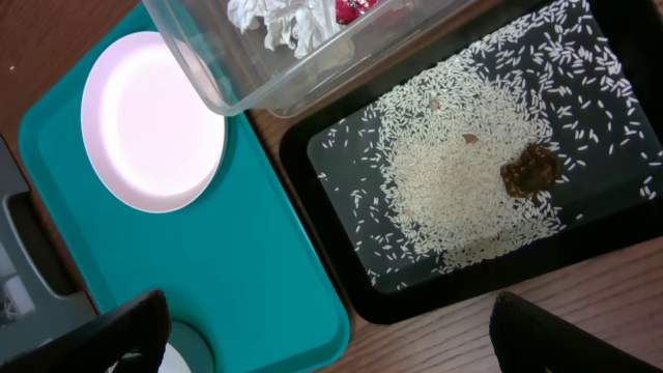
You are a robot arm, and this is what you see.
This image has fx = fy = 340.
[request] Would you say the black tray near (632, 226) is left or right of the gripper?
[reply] Right
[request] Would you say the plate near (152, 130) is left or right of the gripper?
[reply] Left
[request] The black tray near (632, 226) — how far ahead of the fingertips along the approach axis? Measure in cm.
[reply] 15 centimetres
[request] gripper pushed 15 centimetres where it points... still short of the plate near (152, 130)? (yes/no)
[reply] Yes
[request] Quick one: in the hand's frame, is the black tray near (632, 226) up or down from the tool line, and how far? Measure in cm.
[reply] 6 centimetres down
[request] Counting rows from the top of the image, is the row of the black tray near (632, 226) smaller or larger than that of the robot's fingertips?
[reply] Smaller
